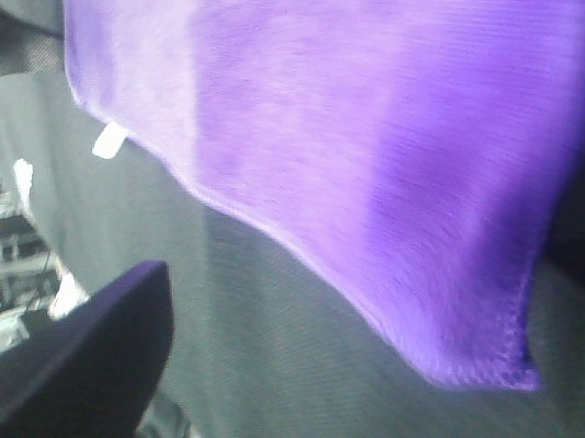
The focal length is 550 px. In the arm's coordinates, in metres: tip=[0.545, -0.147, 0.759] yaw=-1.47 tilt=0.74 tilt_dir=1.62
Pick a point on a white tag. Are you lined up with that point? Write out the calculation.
White tag: at (113, 136)
Where the gripper would land if lowered straight down: (413, 311)
Error right in the image ≈ -0.200 m
Error up in the image ≈ -0.006 m, after correcting for the viewing angle (in raw pixels, the point is above the landing spot)
Image right, in the arm's axes = (cos(yaw), sin(yaw)) = (cos(-1.47), sin(-1.47)) = (0.101, -0.995)
Image up, in the arm's axes = (-sin(yaw), cos(yaw)) = (0.995, 0.101)
Move = error right × image right + error up × image up = -0.200 × (0.101, -0.995) + (-0.006) × (0.995, 0.101) = (-0.026, 0.198) m
New position = tip + move = (0.545, -0.147) + (-0.026, 0.198) = (0.519, 0.051) m
Length of the move = √((-0.026)² + 0.198²) = 0.200 m
Lined up (within 0.02 m)? 0.200 ≥ 0.02, so no
